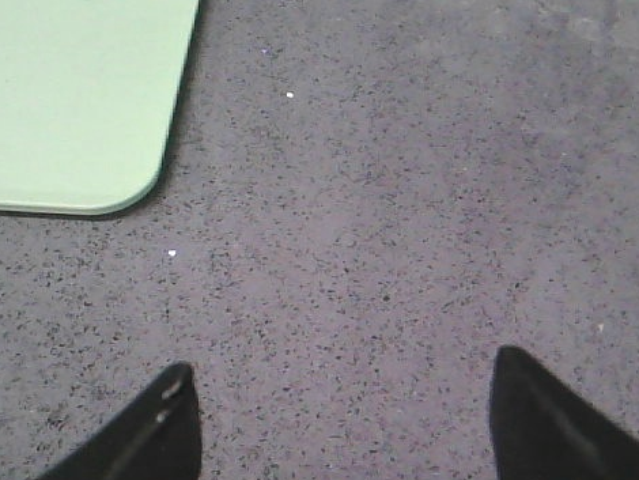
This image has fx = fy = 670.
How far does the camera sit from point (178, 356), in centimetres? That's 32.8cm.
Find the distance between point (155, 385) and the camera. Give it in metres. I'd estimate 0.105m.
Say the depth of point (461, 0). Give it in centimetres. Close to 52.2cm.
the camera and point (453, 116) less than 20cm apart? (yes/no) no
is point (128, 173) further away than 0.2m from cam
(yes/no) yes
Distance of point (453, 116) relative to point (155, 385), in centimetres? 37.1cm
